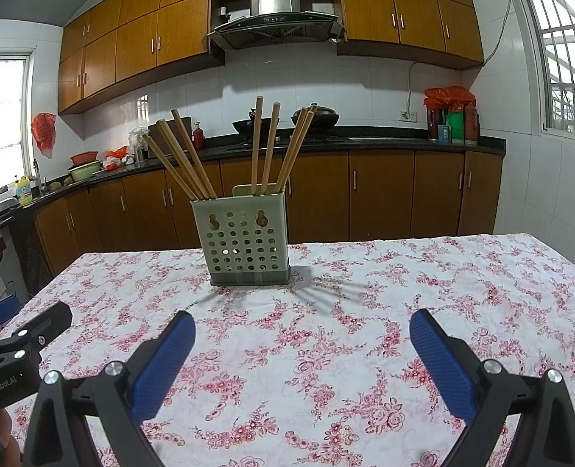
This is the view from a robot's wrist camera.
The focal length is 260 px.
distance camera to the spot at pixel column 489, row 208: 147.5 cm
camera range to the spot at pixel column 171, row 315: 34.0 cm
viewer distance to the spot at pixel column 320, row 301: 35.6 cm
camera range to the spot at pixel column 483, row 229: 154.1 cm
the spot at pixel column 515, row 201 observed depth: 125.5 cm
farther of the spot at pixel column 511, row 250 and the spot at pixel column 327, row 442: the spot at pixel column 511, row 250
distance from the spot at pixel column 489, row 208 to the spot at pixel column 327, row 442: 198.1 cm
